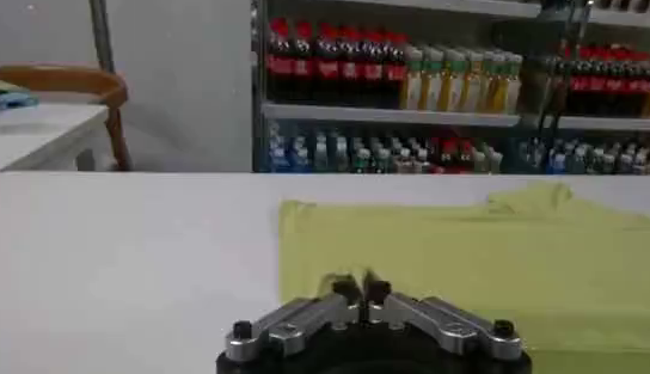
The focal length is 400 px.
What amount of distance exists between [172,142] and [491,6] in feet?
4.683

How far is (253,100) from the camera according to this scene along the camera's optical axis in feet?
3.760

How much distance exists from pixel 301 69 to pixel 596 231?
0.953 m

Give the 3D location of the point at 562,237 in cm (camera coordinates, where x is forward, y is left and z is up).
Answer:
(45.4, -28.0, -5.9)

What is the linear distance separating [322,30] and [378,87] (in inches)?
10.27

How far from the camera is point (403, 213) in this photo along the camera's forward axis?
48.8 cm

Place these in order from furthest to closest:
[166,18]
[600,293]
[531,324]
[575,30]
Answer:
[166,18], [575,30], [600,293], [531,324]

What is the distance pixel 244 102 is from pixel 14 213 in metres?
1.406

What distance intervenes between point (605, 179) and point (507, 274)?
403mm

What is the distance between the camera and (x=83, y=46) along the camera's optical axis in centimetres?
164.7

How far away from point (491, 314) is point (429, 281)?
0.198 feet

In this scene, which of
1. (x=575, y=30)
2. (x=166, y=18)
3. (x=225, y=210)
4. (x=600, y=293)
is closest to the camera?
(x=600, y=293)

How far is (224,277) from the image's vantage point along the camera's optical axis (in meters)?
0.354

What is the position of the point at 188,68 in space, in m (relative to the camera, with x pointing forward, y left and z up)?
(1.717, 0.589, 0.510)

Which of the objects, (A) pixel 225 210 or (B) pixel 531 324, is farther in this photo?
(A) pixel 225 210

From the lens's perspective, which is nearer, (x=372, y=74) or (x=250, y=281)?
(x=250, y=281)

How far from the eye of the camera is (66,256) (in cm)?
36.9

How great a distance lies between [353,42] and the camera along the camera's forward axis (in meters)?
1.242

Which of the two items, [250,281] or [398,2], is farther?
[398,2]

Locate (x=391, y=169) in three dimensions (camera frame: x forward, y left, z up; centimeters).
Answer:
(141.1, -23.8, 6.4)

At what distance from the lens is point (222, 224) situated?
0.440 metres

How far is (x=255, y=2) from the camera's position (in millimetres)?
1041

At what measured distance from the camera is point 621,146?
1633 mm
